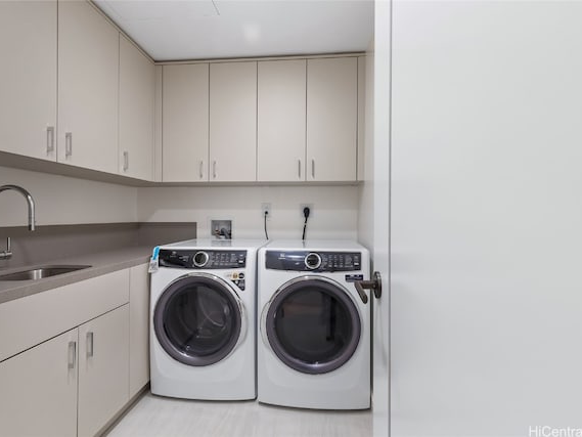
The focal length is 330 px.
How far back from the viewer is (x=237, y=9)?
6.14 ft

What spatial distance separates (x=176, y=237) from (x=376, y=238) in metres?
2.25

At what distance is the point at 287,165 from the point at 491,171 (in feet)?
7.18

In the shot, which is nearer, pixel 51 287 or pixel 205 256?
pixel 51 287

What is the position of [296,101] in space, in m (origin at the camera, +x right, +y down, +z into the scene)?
(0.04, -0.87, 2.43)

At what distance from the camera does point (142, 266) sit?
2013 mm

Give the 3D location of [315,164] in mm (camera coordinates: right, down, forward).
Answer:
(182, -405, 2441)

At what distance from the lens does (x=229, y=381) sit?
6.49 feet

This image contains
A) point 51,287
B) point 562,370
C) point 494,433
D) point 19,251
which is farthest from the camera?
point 19,251

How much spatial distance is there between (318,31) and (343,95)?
474mm

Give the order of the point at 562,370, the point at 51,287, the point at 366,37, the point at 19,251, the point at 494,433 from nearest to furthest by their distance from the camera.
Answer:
the point at 562,370 → the point at 494,433 → the point at 51,287 → the point at 19,251 → the point at 366,37

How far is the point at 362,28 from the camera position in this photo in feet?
6.85

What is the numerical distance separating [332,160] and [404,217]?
188cm

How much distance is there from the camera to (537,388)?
0.25 meters

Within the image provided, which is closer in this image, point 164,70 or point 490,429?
point 490,429

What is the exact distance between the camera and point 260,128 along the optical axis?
2461mm

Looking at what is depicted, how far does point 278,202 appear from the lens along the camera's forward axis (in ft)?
8.99

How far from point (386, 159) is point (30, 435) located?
1567mm

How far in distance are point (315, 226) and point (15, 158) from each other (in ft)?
6.43

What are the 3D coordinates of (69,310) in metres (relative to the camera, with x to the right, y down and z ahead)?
(-0.96, 0.40, 1.39)

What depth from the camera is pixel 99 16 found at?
1.82 meters

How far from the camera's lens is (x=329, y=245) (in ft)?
7.39
